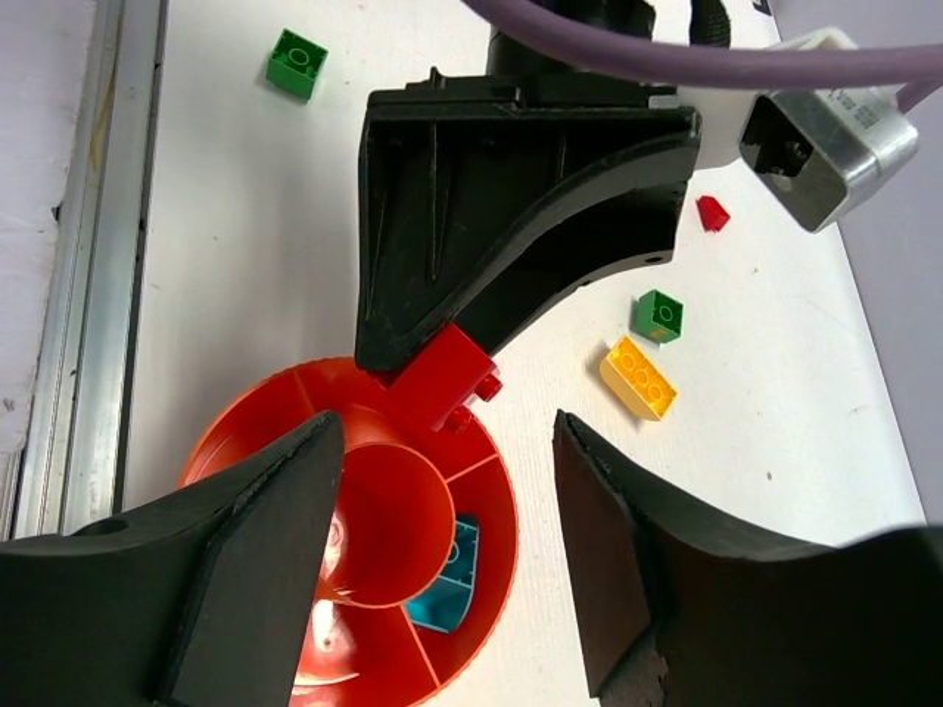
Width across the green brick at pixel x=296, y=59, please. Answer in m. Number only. 0.032
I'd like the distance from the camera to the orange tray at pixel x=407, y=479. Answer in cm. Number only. 24.1
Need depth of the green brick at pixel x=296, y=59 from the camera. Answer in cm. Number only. 39.6
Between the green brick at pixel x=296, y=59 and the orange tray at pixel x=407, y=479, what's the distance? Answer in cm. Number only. 31.5
